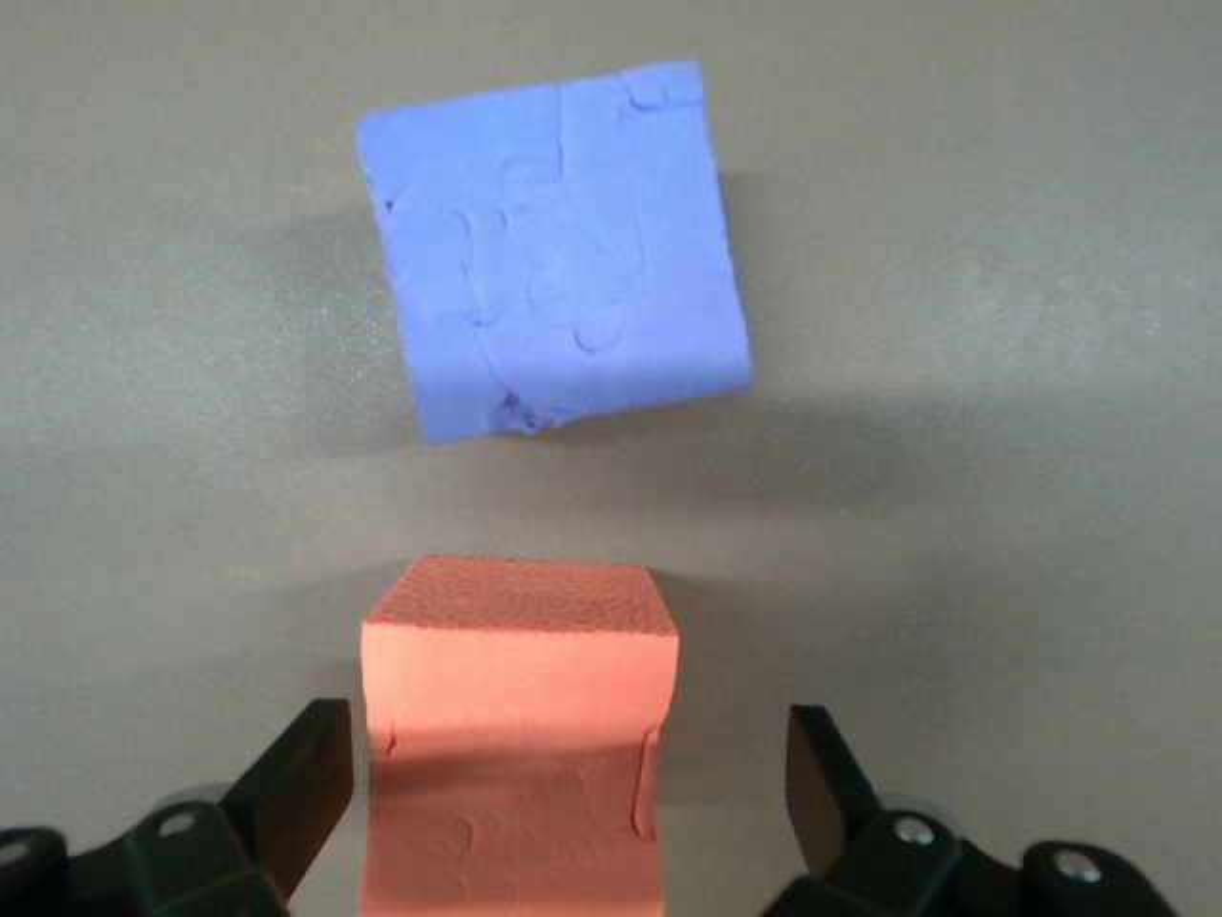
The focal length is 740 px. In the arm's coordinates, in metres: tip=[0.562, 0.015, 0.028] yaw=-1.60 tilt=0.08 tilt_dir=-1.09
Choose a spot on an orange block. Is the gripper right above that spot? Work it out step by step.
Orange block: at (520, 677)
Going straight down, the gripper lands at: (570, 746)
Gap right in the picture ≈ -0.009 m
Gap up in the picture ≈ 0.025 m
Picture right, in the arm's axes = (cos(yaw), sin(yaw)) = (cos(-1.60), sin(-1.60)) = (-0.029, -1.000)
Picture up, in the arm's axes = (-sin(yaw), cos(yaw)) = (1.000, -0.029)
Move = gap right × picture right + gap up × picture up = -0.009 × (-0.029, -1.000) + 0.025 × (1.000, -0.029) = (0.025, 0.008) m
New position = tip + move = (0.562, 0.015) + (0.025, 0.008) = (0.587, 0.023) m
Distance to move = √(0.025² + 0.008²) = 0.026 m
Lined up (within 0.02 m)? 0.026 ≥ 0.02, so no
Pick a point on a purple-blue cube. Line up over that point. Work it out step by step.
Purple-blue cube: at (548, 214)
Going straight down, the gripper lands at: (570, 746)
Gap right in the picture ≈ -0.002 m
Gap up in the picture ≈ 0.108 m
Picture right, in the arm's axes = (cos(yaw), sin(yaw)) = (cos(-1.60), sin(-1.60)) = (-0.029, -1.000)
Picture up, in the arm's axes = (-sin(yaw), cos(yaw)) = (1.000, -0.029)
Move = gap right × picture right + gap up × picture up = -0.002 × (-0.029, -1.000) + 0.108 × (1.000, -0.029) = (0.108, -0.001) m
New position = tip + move = (0.562, 0.015) + (0.108, -0.001) = (0.670, 0.014) m
Distance to move = √(0.108² + (-0.001)²) = 0.108 m
Lined up before the move (within 0.02 m)? 0.108 ≥ 0.02, so no
